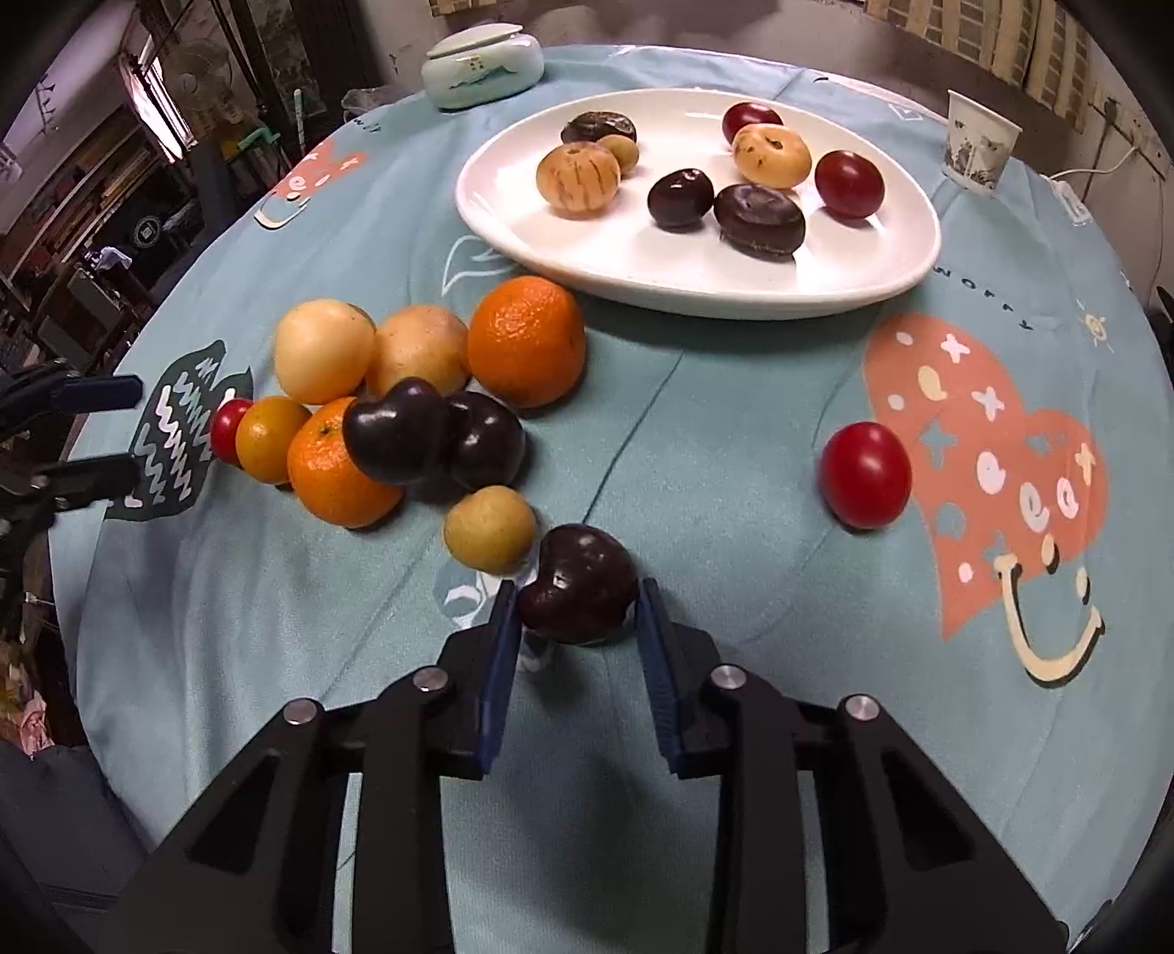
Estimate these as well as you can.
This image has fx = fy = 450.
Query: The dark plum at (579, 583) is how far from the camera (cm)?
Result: ~11.3cm
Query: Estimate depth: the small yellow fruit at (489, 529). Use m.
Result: ~0.123m
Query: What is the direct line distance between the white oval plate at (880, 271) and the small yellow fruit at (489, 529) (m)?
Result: ~0.195m
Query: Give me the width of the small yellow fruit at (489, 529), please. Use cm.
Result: ~2.6cm
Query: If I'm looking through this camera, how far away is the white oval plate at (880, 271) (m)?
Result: ~0.154m
